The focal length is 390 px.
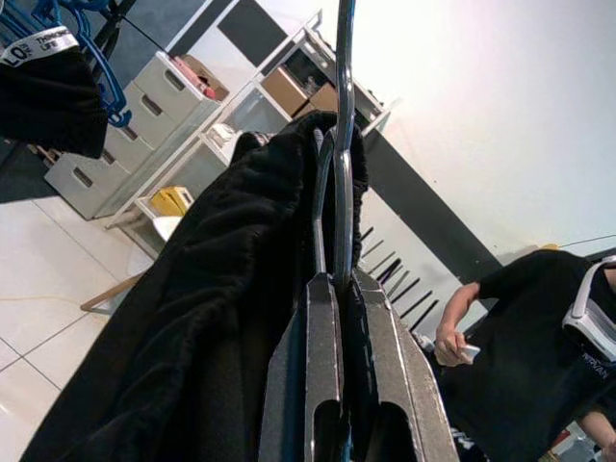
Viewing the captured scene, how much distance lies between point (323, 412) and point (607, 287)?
121.6 cm

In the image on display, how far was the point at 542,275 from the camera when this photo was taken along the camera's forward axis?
1088 millimetres

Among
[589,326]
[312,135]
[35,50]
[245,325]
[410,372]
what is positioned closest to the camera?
[410,372]

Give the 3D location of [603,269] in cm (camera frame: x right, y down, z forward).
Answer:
(77.5, 10.5, 100.9)

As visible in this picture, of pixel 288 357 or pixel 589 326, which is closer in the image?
pixel 288 357

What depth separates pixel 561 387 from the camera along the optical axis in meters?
0.976

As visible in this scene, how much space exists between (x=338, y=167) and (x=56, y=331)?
1.446 m

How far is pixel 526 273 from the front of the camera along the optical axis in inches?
43.98

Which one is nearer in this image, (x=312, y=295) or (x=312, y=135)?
(x=312, y=295)

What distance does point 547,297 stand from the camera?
1046 mm

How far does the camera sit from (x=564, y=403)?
977 mm

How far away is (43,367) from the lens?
44.31 inches

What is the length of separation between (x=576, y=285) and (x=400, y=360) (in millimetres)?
1191

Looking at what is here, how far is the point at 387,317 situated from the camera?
3.16 inches

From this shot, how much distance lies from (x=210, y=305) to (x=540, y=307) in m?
1.162

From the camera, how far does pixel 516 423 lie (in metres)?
0.981

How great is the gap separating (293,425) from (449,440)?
0.086 feet

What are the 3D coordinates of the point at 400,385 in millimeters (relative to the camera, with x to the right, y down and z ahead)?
(16, 26, 65)

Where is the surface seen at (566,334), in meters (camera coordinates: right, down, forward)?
(0.672, 0.272, 0.999)

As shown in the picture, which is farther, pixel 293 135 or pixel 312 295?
pixel 293 135

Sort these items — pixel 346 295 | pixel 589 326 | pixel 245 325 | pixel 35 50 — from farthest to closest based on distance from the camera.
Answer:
1. pixel 589 326
2. pixel 35 50
3. pixel 245 325
4. pixel 346 295

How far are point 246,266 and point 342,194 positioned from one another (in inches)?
1.79

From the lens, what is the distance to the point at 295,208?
151 millimetres
